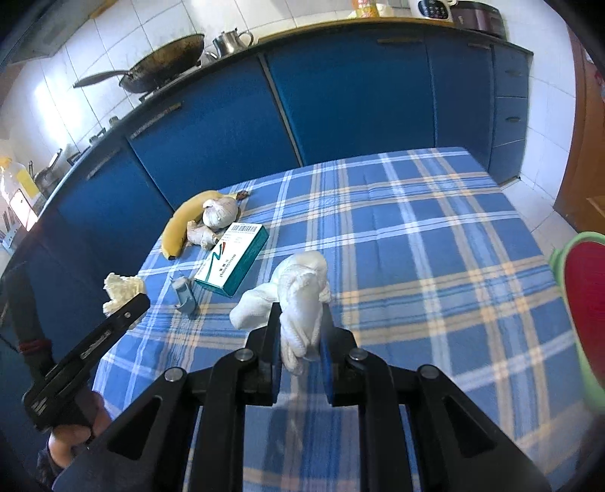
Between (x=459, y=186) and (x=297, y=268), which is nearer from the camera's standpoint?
(x=297, y=268)

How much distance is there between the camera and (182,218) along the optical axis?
334 millimetres

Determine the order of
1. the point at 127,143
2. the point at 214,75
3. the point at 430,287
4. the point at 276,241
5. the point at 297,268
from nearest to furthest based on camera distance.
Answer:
the point at 297,268 → the point at 430,287 → the point at 276,241 → the point at 214,75 → the point at 127,143

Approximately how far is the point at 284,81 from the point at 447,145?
60.1 centimetres

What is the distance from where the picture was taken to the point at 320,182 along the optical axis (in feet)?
1.042

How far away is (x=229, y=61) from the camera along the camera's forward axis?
0.369m

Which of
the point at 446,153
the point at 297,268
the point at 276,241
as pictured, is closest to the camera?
the point at 297,268

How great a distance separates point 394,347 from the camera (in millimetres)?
150

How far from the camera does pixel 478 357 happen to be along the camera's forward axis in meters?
0.118

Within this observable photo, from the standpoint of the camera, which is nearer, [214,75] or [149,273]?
[149,273]

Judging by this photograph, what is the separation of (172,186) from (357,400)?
63.2 centimetres

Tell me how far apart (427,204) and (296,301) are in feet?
0.677

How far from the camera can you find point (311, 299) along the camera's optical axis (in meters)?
0.101

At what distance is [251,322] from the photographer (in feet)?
0.441

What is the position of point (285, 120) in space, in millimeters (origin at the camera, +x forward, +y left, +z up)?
(506, 38, 319)

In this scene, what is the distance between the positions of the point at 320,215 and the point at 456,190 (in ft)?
0.577

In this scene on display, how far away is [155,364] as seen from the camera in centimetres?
19.6

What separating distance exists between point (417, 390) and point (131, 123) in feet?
2.173

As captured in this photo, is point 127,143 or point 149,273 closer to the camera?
point 149,273

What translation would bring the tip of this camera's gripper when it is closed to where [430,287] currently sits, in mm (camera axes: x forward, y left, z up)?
(41, -106, 6)

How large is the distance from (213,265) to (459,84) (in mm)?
876

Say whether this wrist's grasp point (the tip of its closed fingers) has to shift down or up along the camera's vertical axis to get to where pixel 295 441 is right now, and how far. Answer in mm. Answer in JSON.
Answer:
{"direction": "down", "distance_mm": 98}

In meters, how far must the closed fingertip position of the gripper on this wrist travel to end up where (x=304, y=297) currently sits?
0.032

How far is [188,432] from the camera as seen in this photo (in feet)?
0.168

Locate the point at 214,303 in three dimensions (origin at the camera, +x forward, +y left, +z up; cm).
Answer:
(23.1, 9.2, -5.6)

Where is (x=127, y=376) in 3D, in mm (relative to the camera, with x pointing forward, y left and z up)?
(190, 209, -152)

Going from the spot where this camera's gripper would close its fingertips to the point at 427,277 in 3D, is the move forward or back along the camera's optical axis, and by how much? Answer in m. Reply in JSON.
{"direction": "forward", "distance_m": 0.047}
